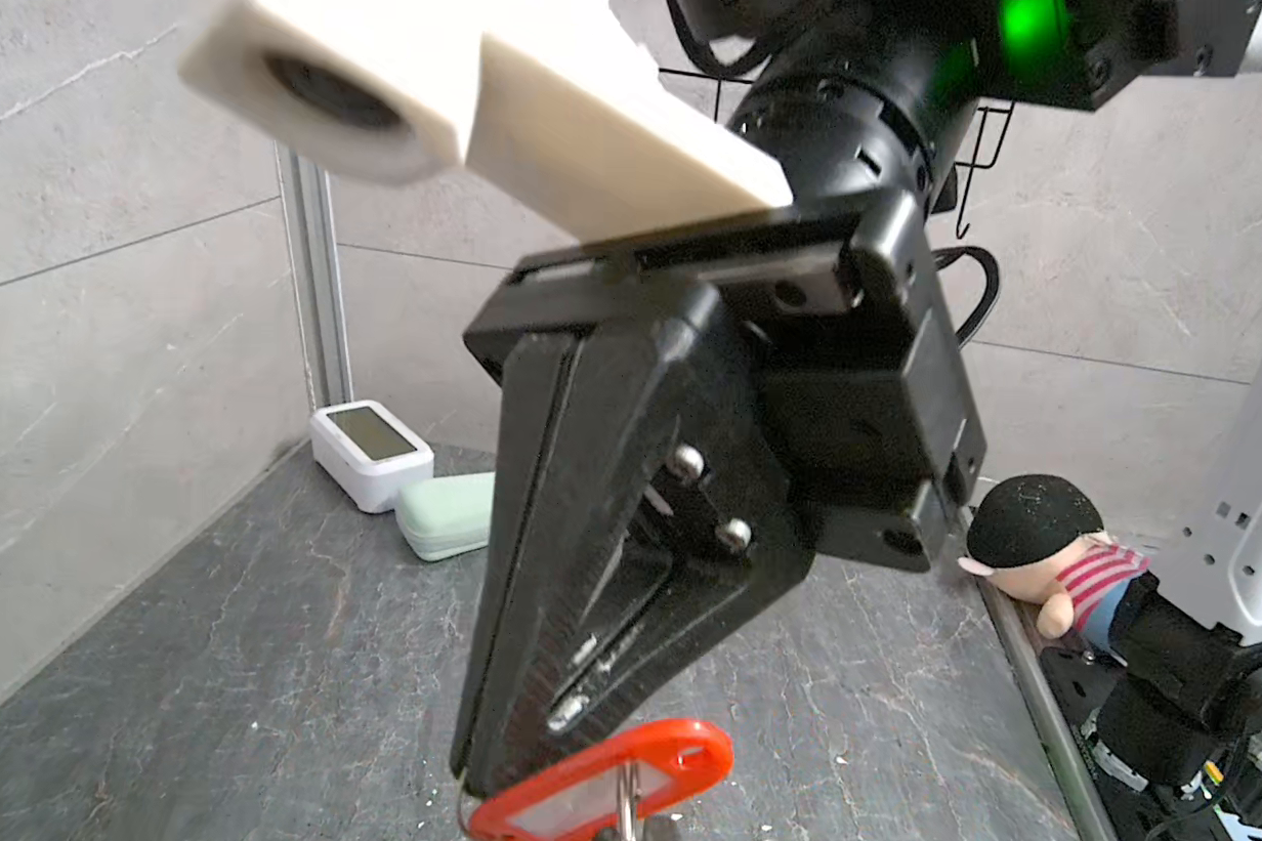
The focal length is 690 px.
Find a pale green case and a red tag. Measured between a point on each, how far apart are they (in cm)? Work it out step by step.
Pale green case: pixel (442, 506), depth ≈ 60.5 cm
Red tag: pixel (544, 818), depth ≈ 12.1 cm
Gap in the image plane ≈ 15.7 cm
Depth gap = 60.5 - 12.1 = 48.4 cm
Straight-line distance = √(gap in the image plane² + depth gap²) = √(15.7² + 48.4²) = 50.9 cm
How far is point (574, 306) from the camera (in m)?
0.133
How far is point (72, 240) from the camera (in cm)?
47.6
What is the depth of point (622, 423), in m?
0.113
